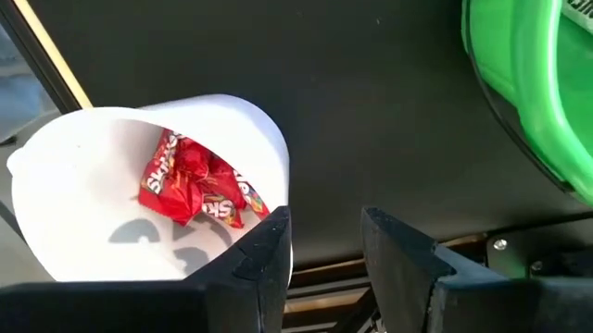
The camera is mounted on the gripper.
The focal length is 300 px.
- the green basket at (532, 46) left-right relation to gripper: Right.
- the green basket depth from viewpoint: 8.4 centimeters.
